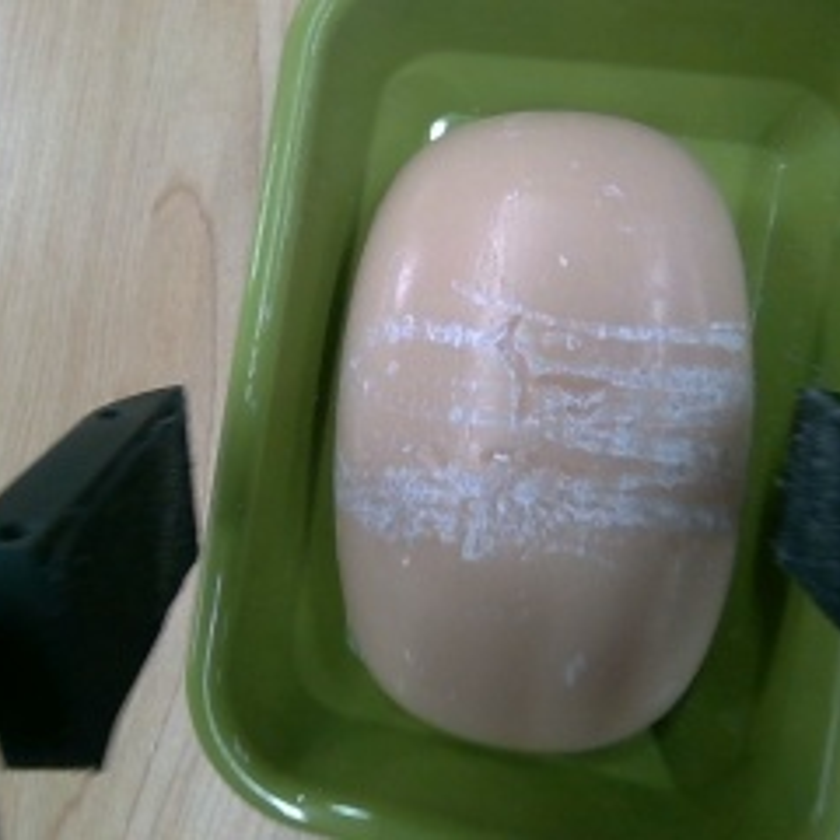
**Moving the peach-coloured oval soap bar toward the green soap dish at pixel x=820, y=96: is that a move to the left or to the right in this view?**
right

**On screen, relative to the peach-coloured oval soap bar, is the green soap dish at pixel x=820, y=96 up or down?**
up

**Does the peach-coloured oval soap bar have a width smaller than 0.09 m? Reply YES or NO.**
YES

